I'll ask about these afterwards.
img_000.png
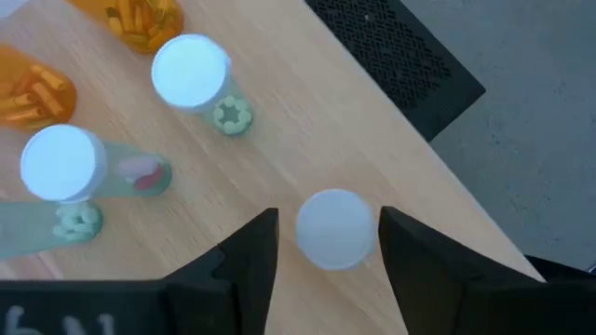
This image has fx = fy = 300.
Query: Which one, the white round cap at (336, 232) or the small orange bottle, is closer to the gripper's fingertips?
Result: The white round cap
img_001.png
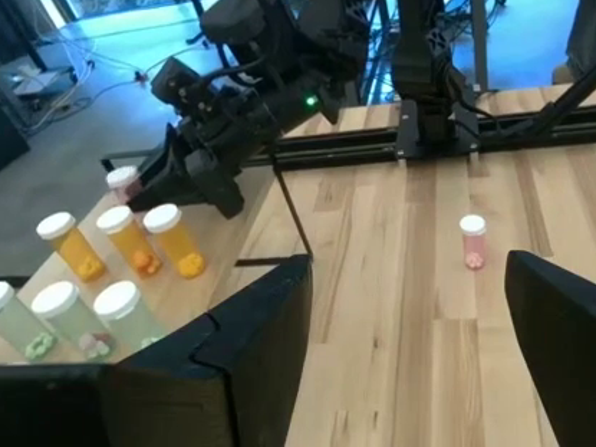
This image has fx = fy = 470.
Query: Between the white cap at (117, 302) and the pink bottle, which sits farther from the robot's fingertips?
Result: The pink bottle
